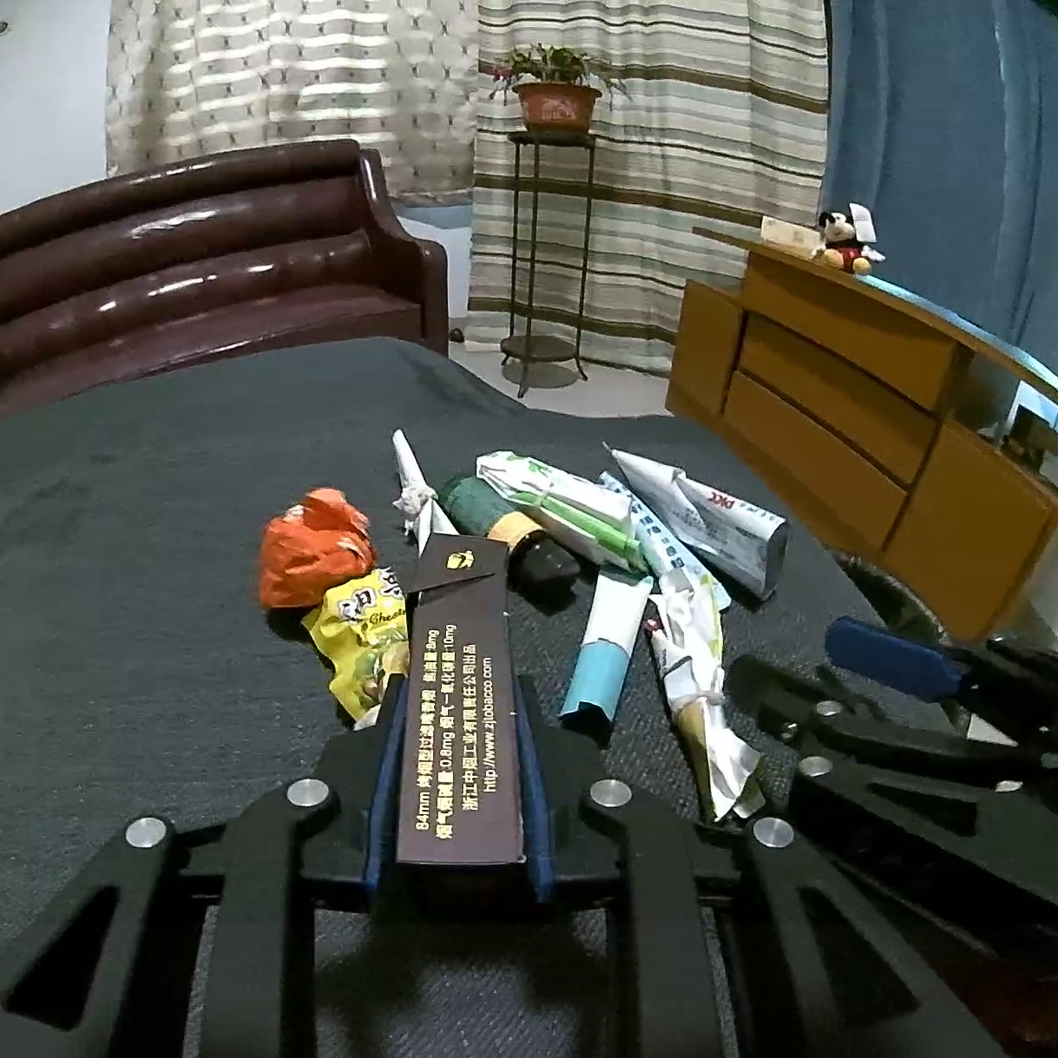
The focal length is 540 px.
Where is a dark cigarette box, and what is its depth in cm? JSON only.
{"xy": [460, 721], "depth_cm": 9.7}
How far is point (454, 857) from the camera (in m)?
0.076
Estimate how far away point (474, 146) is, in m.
1.677
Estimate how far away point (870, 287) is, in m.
0.747
